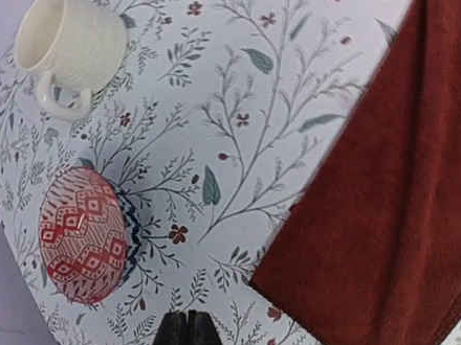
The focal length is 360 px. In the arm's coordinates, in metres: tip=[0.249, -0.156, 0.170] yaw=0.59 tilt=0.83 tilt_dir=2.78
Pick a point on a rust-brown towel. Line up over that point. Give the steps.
Rust-brown towel: at (404, 223)
Spot straight below the gripper: (314, 259)
Error right in the picture ≈ 0.063 m
Error up in the picture ≈ 0.022 m
Picture right, in the arm's axes = (cos(yaw), sin(yaw)) = (cos(0.59), sin(0.59)) = (0.831, 0.556)
Picture up, in the arm's axes = (-sin(yaw), cos(yaw)) = (-0.556, 0.831)
Move = error right · picture right + error up · picture up = 0.063 · (0.831, 0.556) + 0.022 · (-0.556, 0.831) = (0.040, 0.053) m
New position = tip + move = (0.249, -0.156) + (0.040, 0.053) = (0.289, -0.103) m
Length of the move = √(0.040² + 0.053²) = 0.066 m
Lined up already (within 0.02 m)? 0.066 ≥ 0.02, so no
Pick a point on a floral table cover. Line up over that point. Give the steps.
Floral table cover: at (260, 6)
Spot straight below the gripper: (314, 259)
Error right in the picture ≈ -0.030 m
Error up in the picture ≈ 0.204 m
Picture right, in the arm's axes = (cos(yaw), sin(yaw)) = (cos(0.59), sin(0.59)) = (0.831, 0.556)
Picture up, in the arm's axes = (-sin(yaw), cos(yaw)) = (-0.556, 0.831)
Move = error right · picture right + error up · picture up = -0.030 · (0.831, 0.556) + 0.204 · (-0.556, 0.831) = (-0.138, 0.153) m
New position = tip + move = (0.249, -0.156) + (-0.138, 0.153) = (0.111, -0.003) m
Length of the move = √((-0.138)² + 0.153²) = 0.206 m
Lined up already (within 0.02 m)? 0.206 ≥ 0.02, so no
